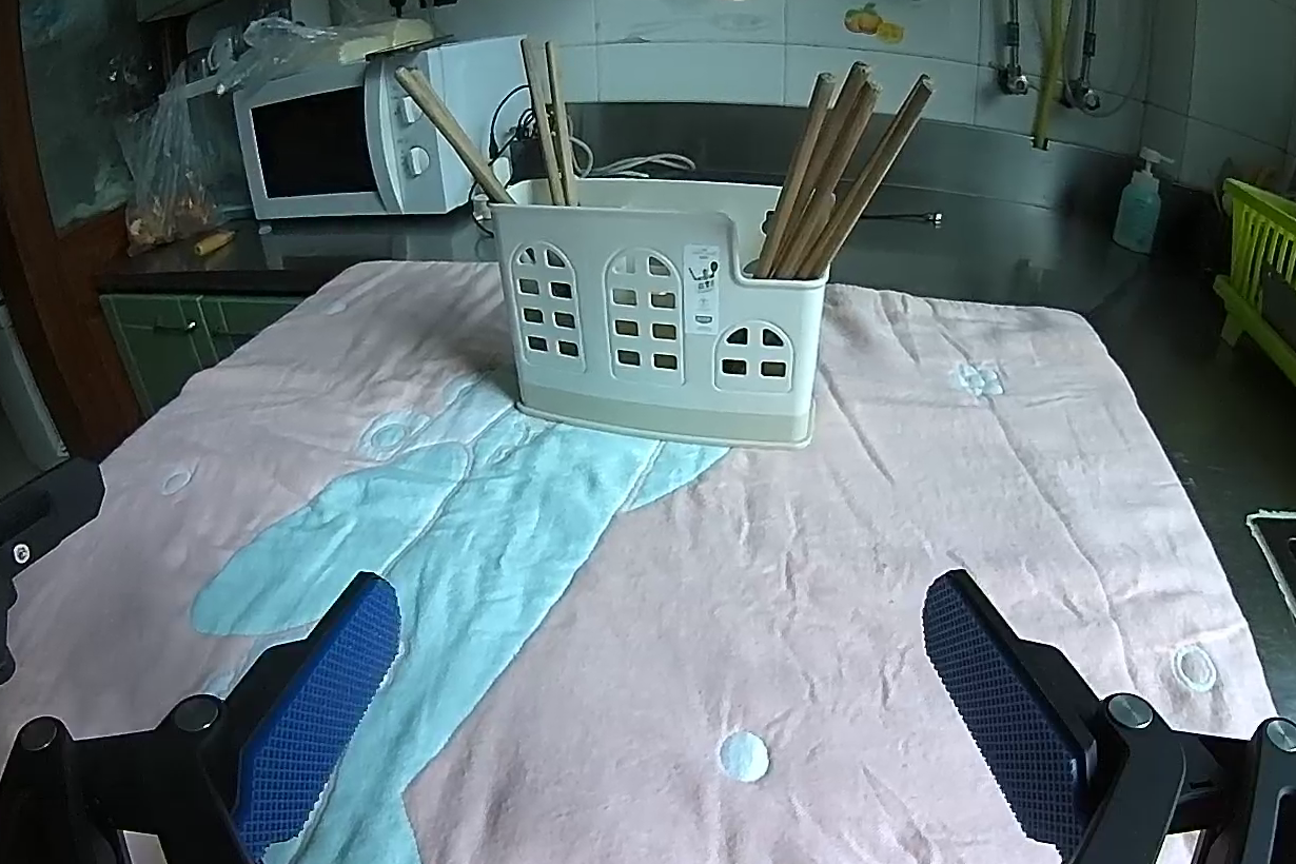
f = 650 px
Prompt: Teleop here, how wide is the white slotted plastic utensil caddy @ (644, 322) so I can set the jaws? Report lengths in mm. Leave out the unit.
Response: 186

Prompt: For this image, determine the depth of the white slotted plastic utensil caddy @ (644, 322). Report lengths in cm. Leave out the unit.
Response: 36.3

